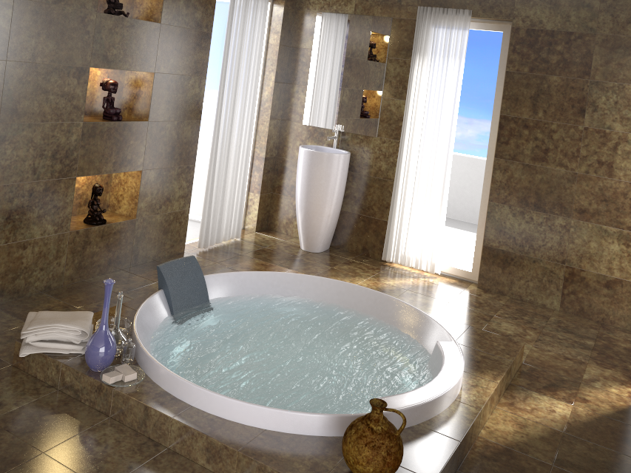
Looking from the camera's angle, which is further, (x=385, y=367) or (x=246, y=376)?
(x=385, y=367)

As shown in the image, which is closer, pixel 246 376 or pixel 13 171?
pixel 246 376

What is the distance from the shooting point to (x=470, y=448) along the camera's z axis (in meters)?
3.19

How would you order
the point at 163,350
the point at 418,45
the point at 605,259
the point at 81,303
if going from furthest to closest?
the point at 418,45, the point at 605,259, the point at 81,303, the point at 163,350

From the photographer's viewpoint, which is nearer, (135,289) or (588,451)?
(588,451)

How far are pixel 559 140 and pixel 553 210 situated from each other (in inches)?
21.2

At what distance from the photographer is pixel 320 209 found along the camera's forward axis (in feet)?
18.4

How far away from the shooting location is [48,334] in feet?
10.4

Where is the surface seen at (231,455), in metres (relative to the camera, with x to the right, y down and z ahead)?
(-0.32, 0.81, 2.73)

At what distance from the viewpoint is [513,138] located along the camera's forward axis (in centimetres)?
508

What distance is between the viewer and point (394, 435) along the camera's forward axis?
8.50ft

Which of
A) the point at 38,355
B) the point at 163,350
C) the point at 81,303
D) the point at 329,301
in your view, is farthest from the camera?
the point at 329,301

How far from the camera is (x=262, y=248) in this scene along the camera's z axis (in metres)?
5.73

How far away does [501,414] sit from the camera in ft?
11.5

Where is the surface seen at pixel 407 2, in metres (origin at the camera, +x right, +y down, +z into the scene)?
(0.81, -2.00, 5.29)

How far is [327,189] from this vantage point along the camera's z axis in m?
5.56

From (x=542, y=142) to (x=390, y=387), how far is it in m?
2.52

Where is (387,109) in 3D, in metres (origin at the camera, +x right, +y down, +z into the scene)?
(0.64, -1.10, 5.56)

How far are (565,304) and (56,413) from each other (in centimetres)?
369

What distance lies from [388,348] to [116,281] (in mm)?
1904

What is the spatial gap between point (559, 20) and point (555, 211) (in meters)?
1.48

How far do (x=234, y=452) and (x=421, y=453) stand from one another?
750 mm

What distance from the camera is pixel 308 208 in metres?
5.63
